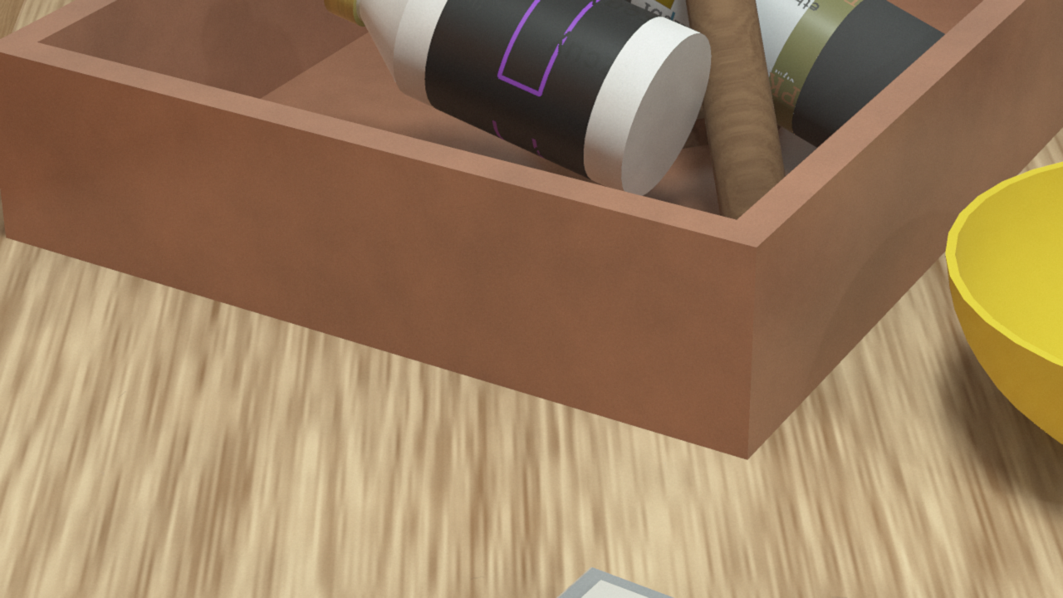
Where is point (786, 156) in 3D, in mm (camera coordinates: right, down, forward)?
(98, -55, 982)

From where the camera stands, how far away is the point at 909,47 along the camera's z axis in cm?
92.4

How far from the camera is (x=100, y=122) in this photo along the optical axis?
0.883 m

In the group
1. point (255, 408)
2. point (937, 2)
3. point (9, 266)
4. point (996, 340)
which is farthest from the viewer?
point (937, 2)

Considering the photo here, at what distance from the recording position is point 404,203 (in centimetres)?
82.7

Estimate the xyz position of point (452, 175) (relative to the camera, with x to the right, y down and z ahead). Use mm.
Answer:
(-25, -39, 812)

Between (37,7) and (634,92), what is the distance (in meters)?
0.370

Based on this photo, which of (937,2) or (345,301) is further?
(937,2)

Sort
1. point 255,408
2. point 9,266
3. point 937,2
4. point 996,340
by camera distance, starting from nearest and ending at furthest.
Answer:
point 996,340, point 255,408, point 9,266, point 937,2

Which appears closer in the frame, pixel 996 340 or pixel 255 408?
pixel 996 340

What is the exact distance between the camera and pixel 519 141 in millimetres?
892

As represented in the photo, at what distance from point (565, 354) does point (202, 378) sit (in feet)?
0.401

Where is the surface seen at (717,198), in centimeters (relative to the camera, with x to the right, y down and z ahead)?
(6.9, -3.7, 95.1)

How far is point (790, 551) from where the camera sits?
75.5cm

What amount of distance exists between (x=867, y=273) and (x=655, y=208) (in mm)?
102

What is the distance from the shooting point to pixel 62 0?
1130mm

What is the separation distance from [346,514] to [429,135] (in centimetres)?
26.1

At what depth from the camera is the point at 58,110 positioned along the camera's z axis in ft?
2.921

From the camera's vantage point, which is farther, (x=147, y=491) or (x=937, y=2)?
(x=937, y=2)

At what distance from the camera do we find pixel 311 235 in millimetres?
854

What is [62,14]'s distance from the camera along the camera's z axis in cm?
92.2

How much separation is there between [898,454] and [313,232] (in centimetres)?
20.7

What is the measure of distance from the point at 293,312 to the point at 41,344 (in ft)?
0.280
